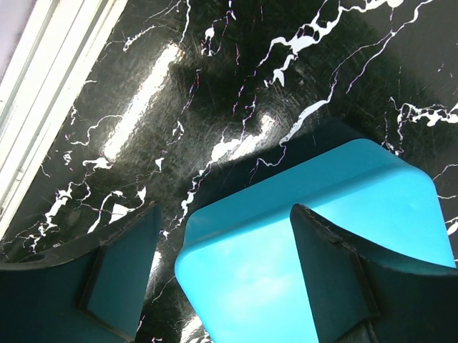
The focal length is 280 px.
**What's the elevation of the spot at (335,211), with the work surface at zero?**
0.067m.

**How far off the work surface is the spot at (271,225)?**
0.065m.

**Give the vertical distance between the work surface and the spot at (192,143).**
0.000m.

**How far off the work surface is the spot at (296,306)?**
0.074m.

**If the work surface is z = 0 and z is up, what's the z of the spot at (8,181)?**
0.000m.

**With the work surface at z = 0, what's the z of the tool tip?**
0.086m.

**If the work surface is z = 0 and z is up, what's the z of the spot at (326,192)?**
0.059m.

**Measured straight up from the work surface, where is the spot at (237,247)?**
0.065m.

